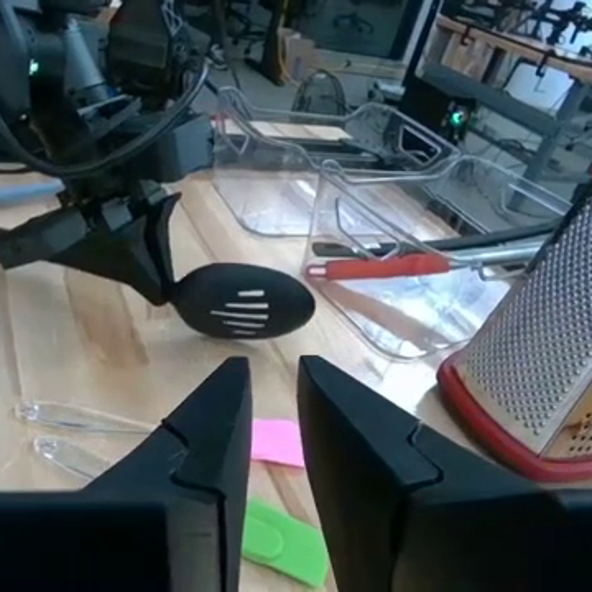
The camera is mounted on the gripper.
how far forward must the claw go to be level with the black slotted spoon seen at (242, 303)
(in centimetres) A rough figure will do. Approx. 24cm.
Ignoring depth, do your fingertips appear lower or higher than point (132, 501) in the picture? Higher.
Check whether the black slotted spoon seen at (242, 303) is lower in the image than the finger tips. No.
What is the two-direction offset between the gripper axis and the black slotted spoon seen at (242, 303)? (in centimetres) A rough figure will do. 1cm left, 8cm down.
